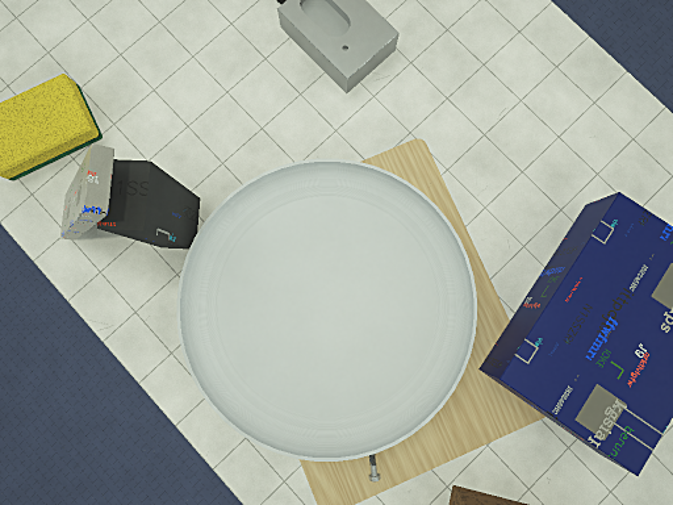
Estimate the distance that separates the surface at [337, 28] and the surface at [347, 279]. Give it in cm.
24.8 cm
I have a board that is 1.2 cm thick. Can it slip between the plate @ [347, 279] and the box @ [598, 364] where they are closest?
yes
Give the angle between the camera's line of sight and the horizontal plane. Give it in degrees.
84°
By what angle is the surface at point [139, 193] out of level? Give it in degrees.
2°
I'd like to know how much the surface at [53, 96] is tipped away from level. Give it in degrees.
0°
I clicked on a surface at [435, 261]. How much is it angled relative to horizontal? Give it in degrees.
21°
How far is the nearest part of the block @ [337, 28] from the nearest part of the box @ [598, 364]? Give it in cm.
24.6 cm
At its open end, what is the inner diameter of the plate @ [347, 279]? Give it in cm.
26.3 cm
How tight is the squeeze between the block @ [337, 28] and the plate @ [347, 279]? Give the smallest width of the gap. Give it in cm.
7.8 cm
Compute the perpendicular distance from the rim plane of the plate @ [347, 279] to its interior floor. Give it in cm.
2.4 cm
